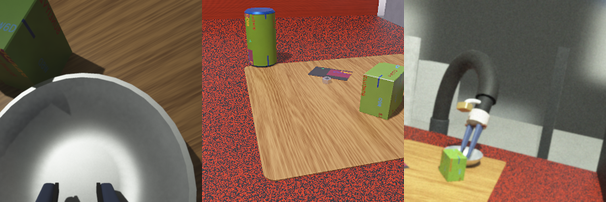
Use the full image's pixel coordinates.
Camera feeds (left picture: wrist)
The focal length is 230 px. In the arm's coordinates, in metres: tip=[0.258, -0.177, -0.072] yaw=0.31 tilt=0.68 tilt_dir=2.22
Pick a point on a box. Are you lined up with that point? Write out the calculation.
Box: at (5, 36)
Going straight down, the gripper lands at: (82, 188)
Offset right in the picture ≈ -0.029 m
Offset up in the picture ≈ 0.079 m
Picture right, in the arm's axes = (cos(yaw), sin(yaw)) = (cos(0.31), sin(0.31)) = (0.952, 0.305)
Picture up, in the arm's axes = (-sin(yaw), cos(yaw)) = (-0.305, 0.952)
Move = offset right * picture right + offset up * picture up = -0.029 * (0.952, 0.305) + 0.079 * (-0.305, 0.952) = (-0.052, 0.066) m
New position = tip + move = (0.258, -0.177) + (-0.052, 0.066) = (0.206, -0.111) m
Length of the move = sqrt((-0.052)^2 + 0.066^2) = 0.084 m
Lined up (within 0.02 m)? 0.084 >= 0.02, so no
